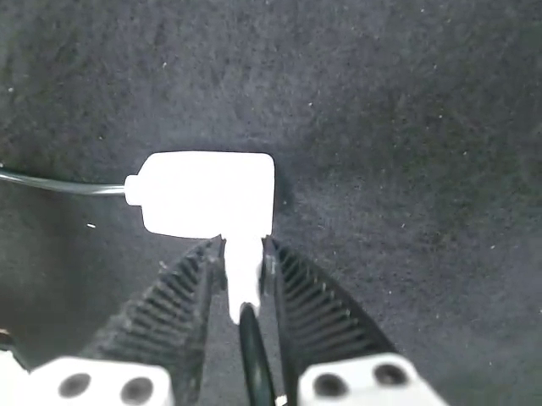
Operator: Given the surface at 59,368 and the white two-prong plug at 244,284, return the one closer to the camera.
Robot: The closer one is the surface at 59,368.
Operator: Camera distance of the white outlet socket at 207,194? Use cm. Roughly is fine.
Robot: Approximately 14 cm.
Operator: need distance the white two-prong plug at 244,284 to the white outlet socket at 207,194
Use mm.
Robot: About 38 mm, straight-line.
